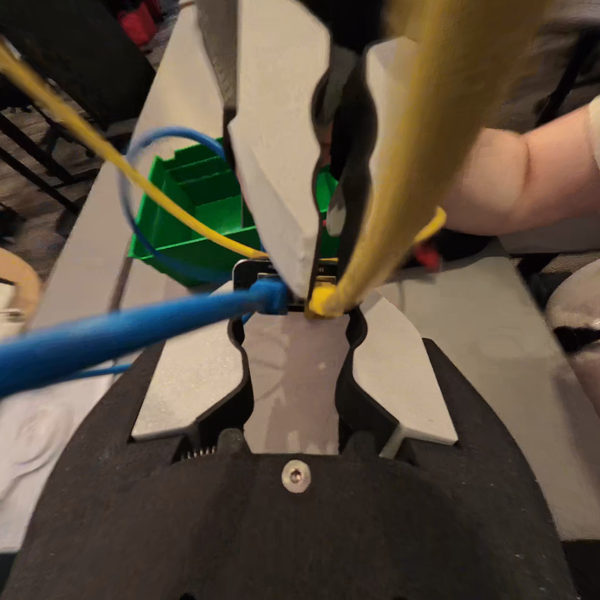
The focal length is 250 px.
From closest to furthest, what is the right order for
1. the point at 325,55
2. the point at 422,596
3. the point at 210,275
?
1. the point at 422,596
2. the point at 325,55
3. the point at 210,275

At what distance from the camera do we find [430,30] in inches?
1.39

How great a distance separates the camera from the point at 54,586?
0.04 meters

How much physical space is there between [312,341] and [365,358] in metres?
0.25

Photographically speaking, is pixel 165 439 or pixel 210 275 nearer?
pixel 165 439

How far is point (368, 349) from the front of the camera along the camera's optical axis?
0.277ft

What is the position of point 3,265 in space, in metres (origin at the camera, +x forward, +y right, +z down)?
(0.266, -0.314, -0.036)

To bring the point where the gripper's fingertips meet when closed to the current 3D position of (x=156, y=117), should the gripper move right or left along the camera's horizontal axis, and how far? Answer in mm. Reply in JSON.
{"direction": "left", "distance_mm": 439}

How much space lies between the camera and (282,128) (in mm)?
73

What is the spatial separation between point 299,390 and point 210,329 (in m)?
0.23

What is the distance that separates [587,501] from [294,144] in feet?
1.18

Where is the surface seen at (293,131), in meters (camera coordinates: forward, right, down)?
(0.074, -0.002, -0.049)

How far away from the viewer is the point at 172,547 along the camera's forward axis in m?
0.04

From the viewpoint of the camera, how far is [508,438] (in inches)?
2.38

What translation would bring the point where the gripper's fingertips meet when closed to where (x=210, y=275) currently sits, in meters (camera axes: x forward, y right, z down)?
(0.241, -0.136, -0.029)

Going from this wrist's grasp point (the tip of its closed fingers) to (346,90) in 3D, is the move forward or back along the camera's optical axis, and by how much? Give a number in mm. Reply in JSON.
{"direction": "back", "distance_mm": 53}

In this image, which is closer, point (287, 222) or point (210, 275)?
point (287, 222)

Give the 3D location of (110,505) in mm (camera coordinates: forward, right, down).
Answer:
(48, -36, 39)

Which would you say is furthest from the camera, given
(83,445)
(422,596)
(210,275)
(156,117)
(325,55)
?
(156,117)

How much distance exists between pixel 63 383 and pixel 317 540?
0.48 meters

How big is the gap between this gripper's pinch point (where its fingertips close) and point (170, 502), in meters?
0.11

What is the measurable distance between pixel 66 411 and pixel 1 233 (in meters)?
2.34

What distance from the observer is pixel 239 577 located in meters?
0.04

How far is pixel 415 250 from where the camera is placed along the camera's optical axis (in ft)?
1.09

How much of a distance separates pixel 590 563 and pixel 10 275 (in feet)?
1.89

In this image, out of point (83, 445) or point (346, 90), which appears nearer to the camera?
point (83, 445)

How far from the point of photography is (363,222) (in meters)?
0.08
